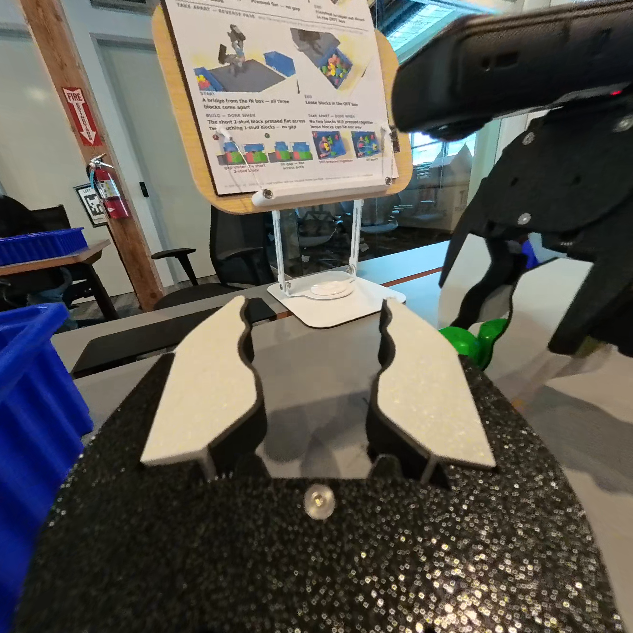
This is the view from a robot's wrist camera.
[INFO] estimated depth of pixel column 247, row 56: 32.3 cm
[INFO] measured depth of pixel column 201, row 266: 360.3 cm
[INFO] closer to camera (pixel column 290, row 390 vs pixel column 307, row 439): pixel column 307, row 439
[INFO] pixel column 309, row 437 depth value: 19.6 cm
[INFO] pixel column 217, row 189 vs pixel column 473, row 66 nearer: pixel column 473, row 66
